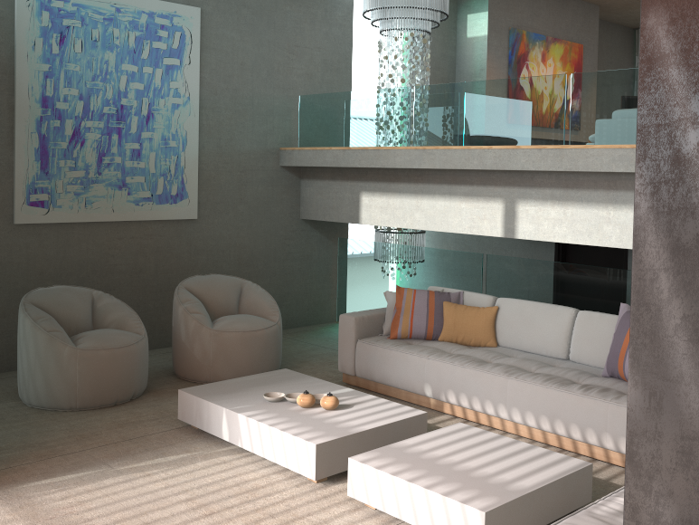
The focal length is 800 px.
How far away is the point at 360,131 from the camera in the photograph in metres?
7.88

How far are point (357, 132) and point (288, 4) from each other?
1.70 m

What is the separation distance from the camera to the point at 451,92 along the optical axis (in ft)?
22.9

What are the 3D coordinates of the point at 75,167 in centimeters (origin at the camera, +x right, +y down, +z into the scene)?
(-238, -83, 704)

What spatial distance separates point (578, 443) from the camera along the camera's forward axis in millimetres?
5005

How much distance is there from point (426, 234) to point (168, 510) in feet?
19.6

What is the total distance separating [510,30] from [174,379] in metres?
6.33

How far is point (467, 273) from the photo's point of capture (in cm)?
775

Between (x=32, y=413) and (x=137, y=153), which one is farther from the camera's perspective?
(x=137, y=153)

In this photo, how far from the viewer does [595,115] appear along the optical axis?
5.93 meters

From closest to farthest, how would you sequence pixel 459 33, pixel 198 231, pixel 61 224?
pixel 61 224 → pixel 198 231 → pixel 459 33

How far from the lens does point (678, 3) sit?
1.12 metres

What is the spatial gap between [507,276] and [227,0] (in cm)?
388

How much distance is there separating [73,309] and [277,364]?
1.68m

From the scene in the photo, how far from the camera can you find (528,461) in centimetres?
421

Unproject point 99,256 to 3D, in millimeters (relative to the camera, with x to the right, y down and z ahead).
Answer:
(-2240, -60, 7305)

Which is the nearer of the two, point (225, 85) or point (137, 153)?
point (137, 153)

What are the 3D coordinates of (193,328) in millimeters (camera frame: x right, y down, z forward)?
(-1252, 520, 6552)

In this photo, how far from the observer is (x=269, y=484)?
14.9 feet

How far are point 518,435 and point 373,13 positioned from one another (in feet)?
17.7

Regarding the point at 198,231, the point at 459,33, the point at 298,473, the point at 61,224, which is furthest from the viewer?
the point at 459,33

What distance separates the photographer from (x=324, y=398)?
5049 mm

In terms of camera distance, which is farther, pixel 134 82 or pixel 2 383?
pixel 134 82
